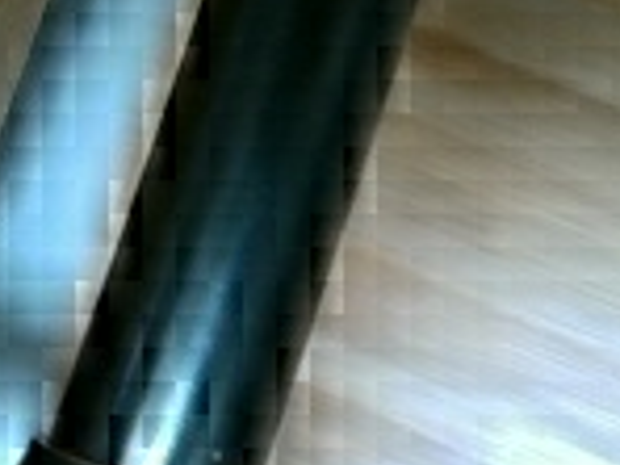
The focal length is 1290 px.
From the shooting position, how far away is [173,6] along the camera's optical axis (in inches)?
8.21

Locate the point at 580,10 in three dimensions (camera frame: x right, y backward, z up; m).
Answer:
(0.043, -0.203, 0.036)

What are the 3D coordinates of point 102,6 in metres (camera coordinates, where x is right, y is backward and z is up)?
(-0.034, -0.211, 0.037)

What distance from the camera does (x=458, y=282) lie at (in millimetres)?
202

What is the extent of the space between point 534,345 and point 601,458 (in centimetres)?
2.0

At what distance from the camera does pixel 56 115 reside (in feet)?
0.690

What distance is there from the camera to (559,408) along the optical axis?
0.199 m

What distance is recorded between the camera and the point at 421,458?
0.200 meters

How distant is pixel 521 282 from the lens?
0.201 meters

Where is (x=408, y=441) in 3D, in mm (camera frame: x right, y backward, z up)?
(15, -201, -32)

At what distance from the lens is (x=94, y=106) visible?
21.0 centimetres

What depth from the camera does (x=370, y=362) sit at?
0.202m

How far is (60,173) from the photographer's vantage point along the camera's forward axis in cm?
21.0
